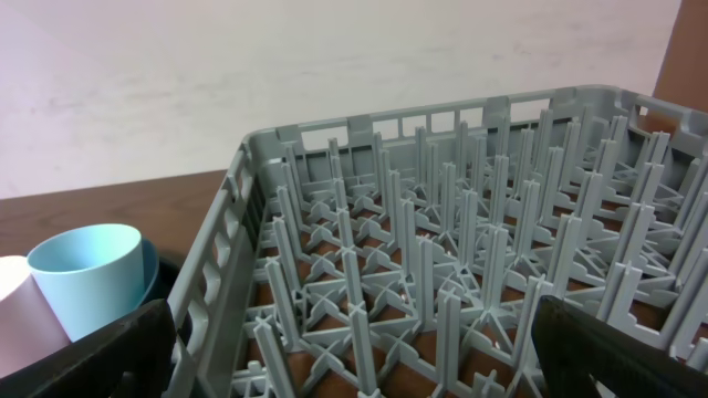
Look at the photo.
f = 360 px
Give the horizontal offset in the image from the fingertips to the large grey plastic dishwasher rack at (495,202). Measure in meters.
right: 0.147 meters

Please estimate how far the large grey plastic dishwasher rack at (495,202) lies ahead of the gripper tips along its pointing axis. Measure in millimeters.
264 millimeters

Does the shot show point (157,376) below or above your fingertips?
below

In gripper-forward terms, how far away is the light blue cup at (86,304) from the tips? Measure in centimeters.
13.6 centimeters

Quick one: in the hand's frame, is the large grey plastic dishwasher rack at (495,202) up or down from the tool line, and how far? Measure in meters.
down: 0.088 meters

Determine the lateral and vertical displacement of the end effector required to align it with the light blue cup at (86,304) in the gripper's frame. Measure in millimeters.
left: 199 millimeters; down: 113 millimeters

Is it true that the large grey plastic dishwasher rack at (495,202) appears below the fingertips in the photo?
no

